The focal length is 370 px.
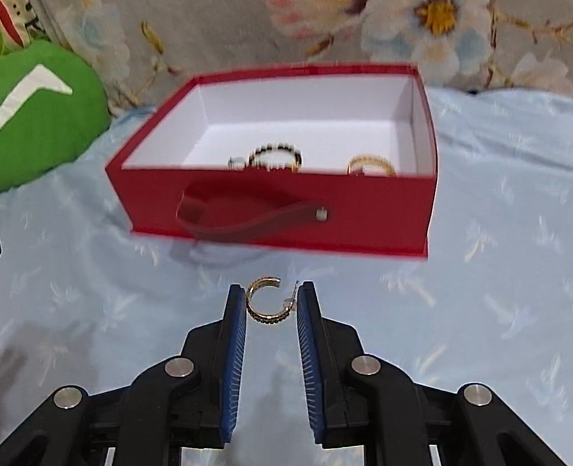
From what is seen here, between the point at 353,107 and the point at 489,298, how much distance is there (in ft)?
1.06

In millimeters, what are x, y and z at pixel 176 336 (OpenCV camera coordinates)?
(-91, 87, 288)

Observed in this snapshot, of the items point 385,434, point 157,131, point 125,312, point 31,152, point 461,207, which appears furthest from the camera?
point 31,152

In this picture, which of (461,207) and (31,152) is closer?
(461,207)

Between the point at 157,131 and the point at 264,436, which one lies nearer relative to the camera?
the point at 264,436

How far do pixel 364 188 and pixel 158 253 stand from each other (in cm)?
22.2

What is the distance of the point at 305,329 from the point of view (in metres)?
0.10

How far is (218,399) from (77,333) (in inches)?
11.39

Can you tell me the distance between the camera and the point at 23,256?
1.278ft

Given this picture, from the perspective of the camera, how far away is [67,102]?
1.909 ft

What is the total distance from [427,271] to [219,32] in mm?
484

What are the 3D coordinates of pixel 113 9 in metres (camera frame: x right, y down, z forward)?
(-0.301, -0.387, 0.504)

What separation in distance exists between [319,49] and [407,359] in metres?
0.48

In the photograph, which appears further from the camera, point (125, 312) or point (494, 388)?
point (125, 312)

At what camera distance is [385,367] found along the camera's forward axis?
80 millimetres

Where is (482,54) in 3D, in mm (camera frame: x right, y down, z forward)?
(324, -283, 486)

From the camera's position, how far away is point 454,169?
42.2 cm

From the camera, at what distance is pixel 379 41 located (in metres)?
0.51

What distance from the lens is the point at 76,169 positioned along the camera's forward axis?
1.790ft

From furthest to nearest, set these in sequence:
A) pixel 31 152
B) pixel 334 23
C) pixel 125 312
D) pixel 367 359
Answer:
pixel 31 152, pixel 334 23, pixel 125 312, pixel 367 359

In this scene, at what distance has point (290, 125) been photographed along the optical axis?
1.708 feet

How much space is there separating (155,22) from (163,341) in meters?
0.52

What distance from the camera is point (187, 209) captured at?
329 mm
